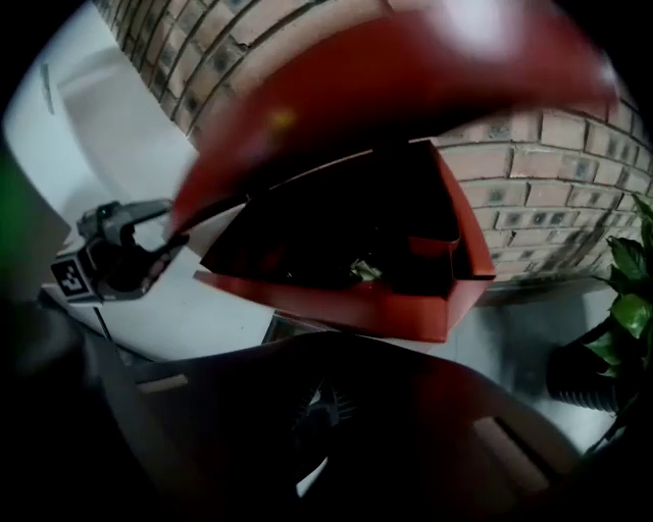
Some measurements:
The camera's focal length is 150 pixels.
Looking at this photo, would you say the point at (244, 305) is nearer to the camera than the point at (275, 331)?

Yes.

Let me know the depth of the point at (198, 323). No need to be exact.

0.39m.

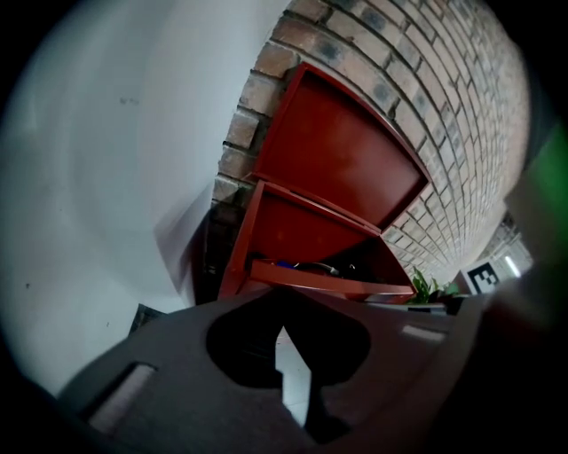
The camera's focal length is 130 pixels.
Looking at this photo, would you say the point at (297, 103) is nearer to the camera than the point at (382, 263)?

Yes.

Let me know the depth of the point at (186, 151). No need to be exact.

0.10m.

